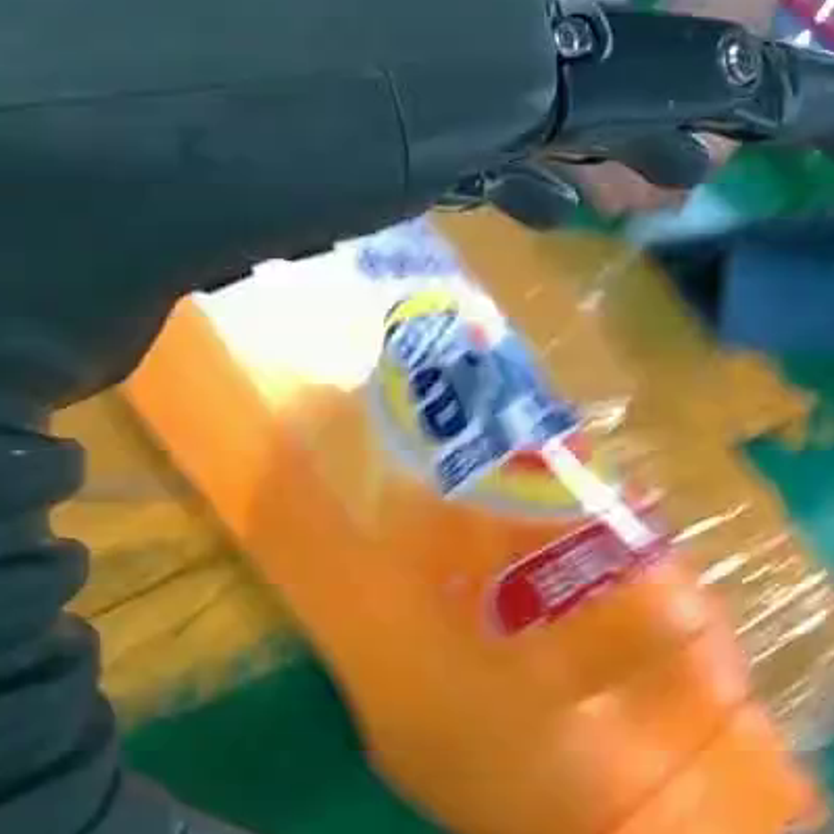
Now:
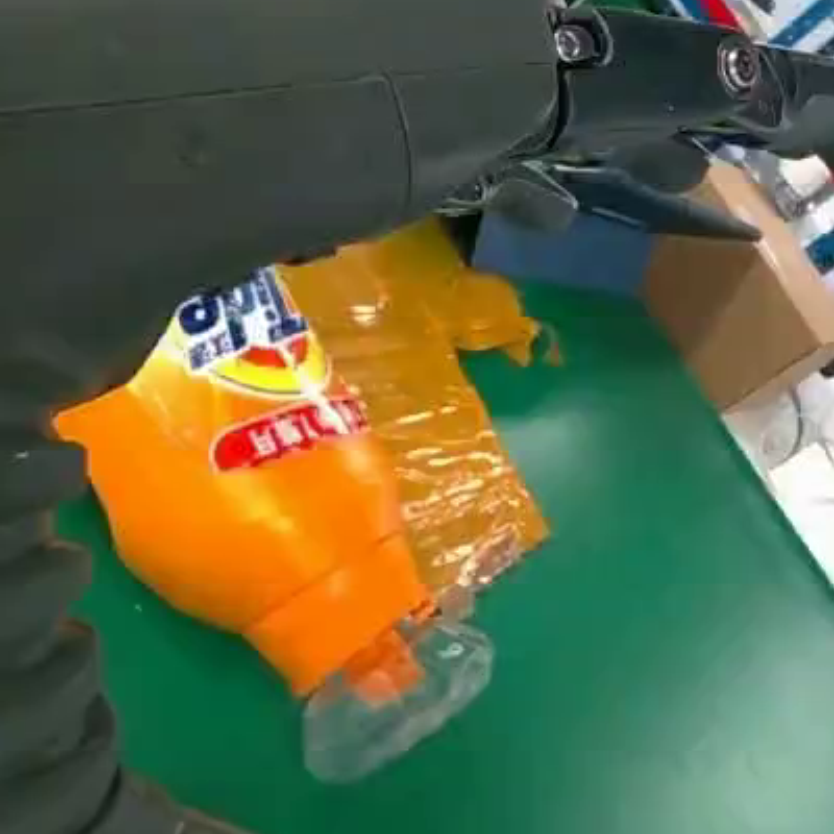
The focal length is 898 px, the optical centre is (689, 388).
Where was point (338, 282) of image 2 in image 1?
[594, 379]
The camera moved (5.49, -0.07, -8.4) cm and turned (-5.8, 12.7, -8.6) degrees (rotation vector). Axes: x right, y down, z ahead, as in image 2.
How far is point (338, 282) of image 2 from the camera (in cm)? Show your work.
Same point in image 1: (594, 379)
Lens distortion: small
Corrected for the turn = (594, 379) rotated by (5.8, -12.7, 8.6) degrees = (393, 254)
Shift in x = 393 - 338 = 55 px
Pixels from centre = 393 - 689 = -296 px
Depth = (focal length × move right - pixels from centre × move ahead) / shift = (898 × 5.49 - (-296) × (-8.4)) / 55 = (4930.02 - 2486.4) / 55 = 2443.62 / 55 = 44.4 cm
